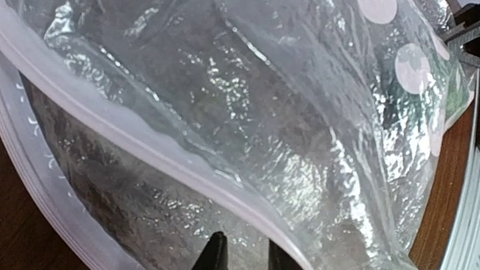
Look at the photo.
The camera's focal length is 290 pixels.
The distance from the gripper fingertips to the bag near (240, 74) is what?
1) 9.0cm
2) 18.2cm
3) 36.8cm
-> 1
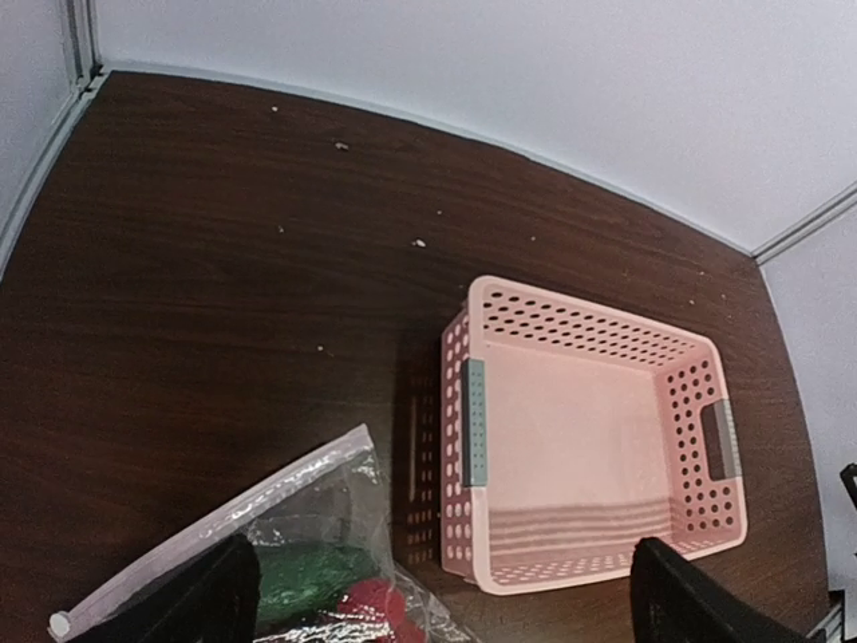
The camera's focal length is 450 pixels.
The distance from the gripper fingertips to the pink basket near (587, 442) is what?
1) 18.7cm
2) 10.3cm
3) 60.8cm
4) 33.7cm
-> 4
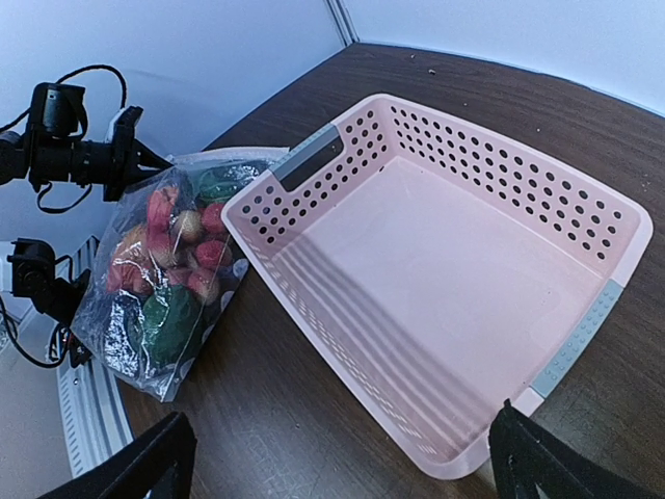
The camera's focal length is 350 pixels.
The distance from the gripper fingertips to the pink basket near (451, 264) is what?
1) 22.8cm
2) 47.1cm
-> 1
